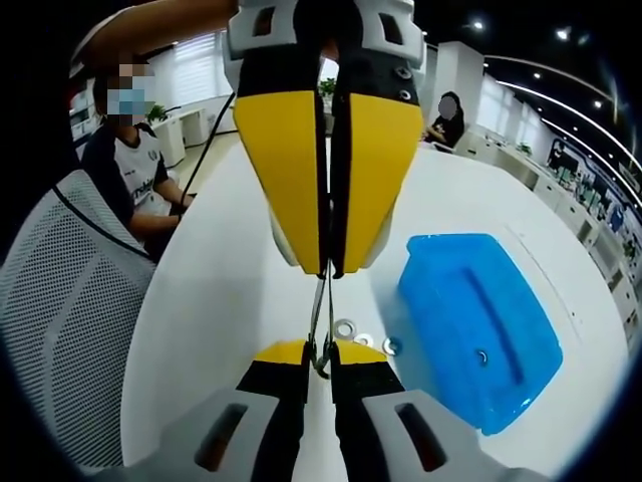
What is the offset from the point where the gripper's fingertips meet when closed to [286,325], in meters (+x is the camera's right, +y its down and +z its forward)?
(-0.033, 0.002, 0.034)

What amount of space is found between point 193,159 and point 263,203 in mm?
3261

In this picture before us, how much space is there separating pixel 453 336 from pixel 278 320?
13.2 centimetres

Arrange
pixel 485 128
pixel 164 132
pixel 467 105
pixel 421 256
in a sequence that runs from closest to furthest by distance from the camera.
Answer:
pixel 421 256, pixel 164 132, pixel 467 105, pixel 485 128

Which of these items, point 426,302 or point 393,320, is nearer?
point 426,302

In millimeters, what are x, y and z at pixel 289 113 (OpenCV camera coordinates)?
(-8, -32, 44)

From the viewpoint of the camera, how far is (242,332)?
15.1 centimetres

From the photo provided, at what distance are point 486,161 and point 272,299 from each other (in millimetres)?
3280

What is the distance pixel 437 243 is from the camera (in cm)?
17.2

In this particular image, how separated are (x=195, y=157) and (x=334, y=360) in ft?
11.714

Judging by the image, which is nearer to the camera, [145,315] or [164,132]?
[145,315]

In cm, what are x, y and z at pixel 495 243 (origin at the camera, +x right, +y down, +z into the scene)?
(18.6, -0.3, 17.3)

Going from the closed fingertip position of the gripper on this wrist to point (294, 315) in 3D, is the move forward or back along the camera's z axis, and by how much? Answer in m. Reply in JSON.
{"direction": "forward", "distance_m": 0.042}

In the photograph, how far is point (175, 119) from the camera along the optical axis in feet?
7.076

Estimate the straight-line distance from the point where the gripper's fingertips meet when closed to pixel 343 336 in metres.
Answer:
0.034

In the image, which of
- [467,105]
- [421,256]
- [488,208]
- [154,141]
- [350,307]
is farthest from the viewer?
[467,105]

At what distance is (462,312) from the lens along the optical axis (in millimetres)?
168

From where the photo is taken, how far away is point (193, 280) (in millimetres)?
182

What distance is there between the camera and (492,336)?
0.144 m

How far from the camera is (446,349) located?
0.375ft

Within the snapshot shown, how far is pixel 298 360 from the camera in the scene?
8.2 centimetres

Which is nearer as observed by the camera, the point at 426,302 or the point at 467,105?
the point at 426,302

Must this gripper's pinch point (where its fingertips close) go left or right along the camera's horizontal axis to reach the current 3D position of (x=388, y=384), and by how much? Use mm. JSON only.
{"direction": "right", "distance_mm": 20}

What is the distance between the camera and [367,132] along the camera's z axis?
0.151ft

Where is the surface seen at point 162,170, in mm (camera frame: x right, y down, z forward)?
(-622, -293, 610)

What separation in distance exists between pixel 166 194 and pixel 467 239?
901 mm

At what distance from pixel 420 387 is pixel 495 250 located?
15.8cm
